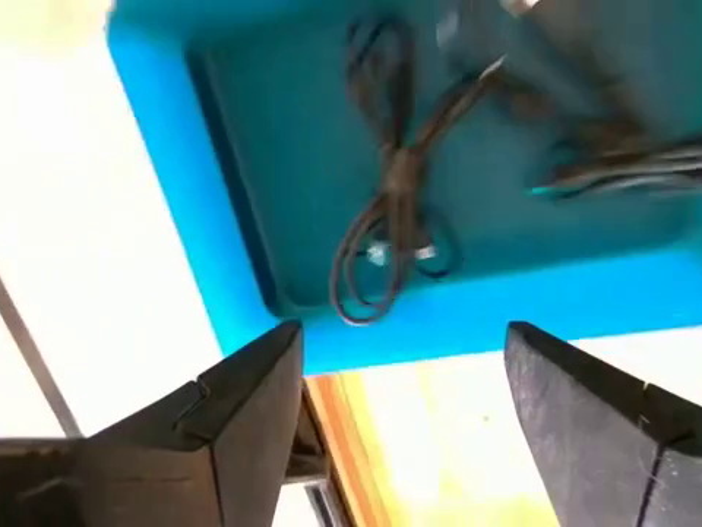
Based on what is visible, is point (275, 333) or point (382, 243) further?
point (382, 243)

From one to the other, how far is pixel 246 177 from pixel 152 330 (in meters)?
0.14

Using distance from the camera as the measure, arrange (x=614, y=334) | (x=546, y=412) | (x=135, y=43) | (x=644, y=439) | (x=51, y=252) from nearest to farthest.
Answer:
1. (x=644, y=439)
2. (x=546, y=412)
3. (x=614, y=334)
4. (x=135, y=43)
5. (x=51, y=252)

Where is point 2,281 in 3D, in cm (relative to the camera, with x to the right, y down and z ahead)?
(-25.2, 1.3, 35.1)

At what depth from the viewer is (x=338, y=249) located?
0.889 ft

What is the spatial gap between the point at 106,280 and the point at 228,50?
0.582 feet

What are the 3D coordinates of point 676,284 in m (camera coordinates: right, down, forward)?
(0.146, 0.009, 0.204)

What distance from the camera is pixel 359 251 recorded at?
0.881 ft

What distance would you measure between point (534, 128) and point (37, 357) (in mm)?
385

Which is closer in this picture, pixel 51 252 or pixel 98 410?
pixel 51 252

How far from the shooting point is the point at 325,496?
32.8 centimetres

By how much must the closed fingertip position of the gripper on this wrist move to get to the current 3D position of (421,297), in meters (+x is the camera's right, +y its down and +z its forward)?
(0.024, -0.001, 0.150)

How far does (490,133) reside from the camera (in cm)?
23.8

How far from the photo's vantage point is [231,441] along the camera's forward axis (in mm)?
61

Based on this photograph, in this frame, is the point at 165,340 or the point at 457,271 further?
the point at 165,340

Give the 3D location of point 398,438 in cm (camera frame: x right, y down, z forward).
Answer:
(3.3, 11.9, 32.0)

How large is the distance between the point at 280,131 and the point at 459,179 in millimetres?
101

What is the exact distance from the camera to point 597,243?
0.802 ft

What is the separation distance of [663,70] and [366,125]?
0.467ft

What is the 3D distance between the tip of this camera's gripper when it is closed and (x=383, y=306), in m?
0.15

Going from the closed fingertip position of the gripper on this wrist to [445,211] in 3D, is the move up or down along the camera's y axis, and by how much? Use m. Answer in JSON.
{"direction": "up", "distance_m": 0.048}

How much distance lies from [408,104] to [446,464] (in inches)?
9.24

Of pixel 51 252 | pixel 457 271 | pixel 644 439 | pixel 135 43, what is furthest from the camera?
pixel 51 252

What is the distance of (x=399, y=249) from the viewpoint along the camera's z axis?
0.799ft

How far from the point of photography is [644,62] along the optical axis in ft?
0.70

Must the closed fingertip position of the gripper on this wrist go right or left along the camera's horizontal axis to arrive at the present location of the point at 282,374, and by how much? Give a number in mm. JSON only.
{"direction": "left", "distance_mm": 27}

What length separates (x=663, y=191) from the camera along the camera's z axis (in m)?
0.23
